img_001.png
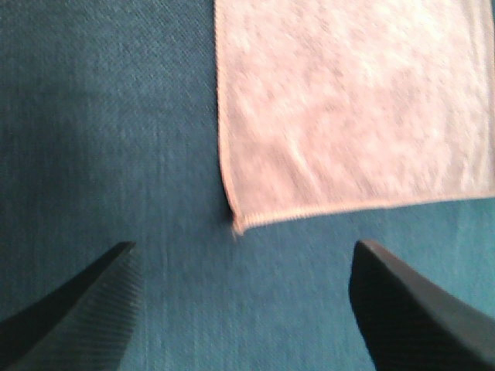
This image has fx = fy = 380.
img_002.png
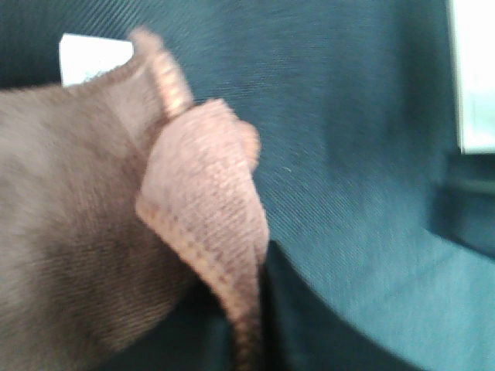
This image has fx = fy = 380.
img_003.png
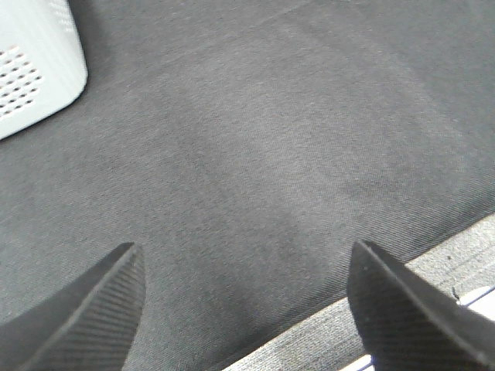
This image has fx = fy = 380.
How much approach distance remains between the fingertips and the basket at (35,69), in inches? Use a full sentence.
The basket at (35,69) lies ahead of the gripper tips, along the gripper axis, by 9.8 in.
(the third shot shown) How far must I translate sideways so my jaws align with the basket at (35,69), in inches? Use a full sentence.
Relative to the jaws, the side-to-side position of the basket at (35,69) is 7.1 in left.
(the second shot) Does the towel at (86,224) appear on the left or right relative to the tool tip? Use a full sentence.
Relative to my fingers, the towel at (86,224) is on my left.
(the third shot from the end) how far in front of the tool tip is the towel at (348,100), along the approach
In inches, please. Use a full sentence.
The forward offset of the towel at (348,100) from the gripper's fingertips along the approach axis is 6.2 in.
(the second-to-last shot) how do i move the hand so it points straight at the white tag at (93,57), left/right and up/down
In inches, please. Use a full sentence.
The gripper is lined up with the white tag at (93,57) once it moves 2.3 in left and 2.4 in up.
